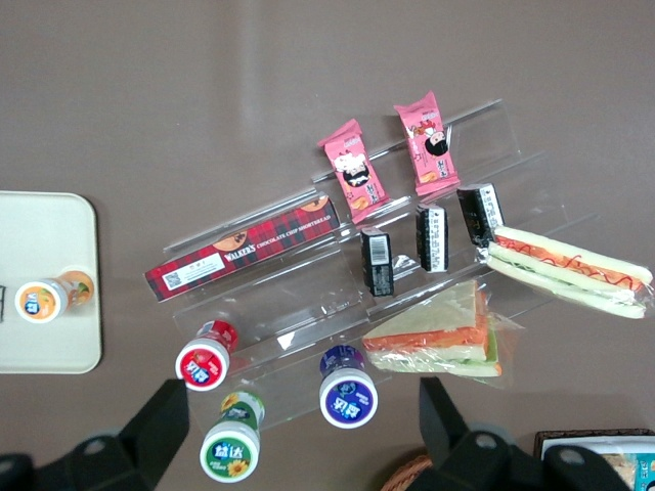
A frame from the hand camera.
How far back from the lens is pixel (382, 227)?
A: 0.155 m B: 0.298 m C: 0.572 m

C

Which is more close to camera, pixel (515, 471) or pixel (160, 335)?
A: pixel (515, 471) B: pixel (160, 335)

A

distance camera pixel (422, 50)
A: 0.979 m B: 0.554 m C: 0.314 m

B

